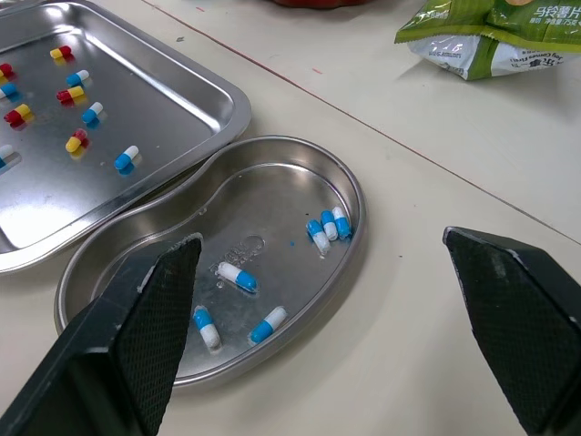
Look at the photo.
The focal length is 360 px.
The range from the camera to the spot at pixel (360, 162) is 0.252 metres.
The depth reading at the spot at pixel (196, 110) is 0.293 metres.
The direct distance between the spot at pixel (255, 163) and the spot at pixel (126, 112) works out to 0.131 metres.
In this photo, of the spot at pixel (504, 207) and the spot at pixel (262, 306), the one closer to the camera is the spot at pixel (262, 306).
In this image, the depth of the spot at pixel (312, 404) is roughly 0.155 metres.
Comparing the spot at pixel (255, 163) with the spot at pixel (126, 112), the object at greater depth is the spot at pixel (126, 112).
